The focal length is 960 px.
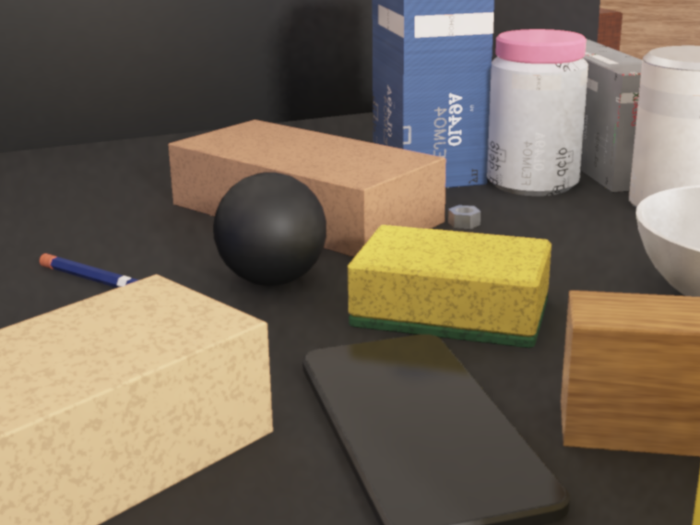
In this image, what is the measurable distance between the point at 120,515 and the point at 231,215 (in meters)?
0.21

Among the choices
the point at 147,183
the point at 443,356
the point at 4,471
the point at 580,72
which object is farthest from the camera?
the point at 147,183

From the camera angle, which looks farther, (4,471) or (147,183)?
(147,183)

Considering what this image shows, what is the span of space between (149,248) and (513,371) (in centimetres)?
27.3

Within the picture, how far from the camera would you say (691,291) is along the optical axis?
20.12 inches

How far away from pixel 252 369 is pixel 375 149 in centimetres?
30.4

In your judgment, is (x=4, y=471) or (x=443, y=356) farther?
(x=443, y=356)

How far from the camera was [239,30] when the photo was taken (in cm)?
90.5

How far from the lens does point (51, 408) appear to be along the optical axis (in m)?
0.34

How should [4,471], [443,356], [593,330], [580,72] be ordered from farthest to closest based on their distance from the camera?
[580,72], [443,356], [593,330], [4,471]

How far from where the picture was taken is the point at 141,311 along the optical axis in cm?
41.5

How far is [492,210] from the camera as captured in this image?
693mm

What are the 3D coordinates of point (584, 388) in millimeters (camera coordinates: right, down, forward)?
(97, 52, 398)

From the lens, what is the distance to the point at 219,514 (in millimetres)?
371

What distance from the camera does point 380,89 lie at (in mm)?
771

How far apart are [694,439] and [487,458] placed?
0.09m

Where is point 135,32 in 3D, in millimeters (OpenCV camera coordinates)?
(-194, -207, 871)

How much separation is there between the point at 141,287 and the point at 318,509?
13.5cm

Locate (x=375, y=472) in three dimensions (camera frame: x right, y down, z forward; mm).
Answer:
(10, 83, 380)

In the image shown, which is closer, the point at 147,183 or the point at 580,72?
the point at 580,72

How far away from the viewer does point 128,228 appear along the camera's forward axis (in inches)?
26.37

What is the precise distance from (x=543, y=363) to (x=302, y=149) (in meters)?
0.27

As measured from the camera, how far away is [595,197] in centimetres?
71.6
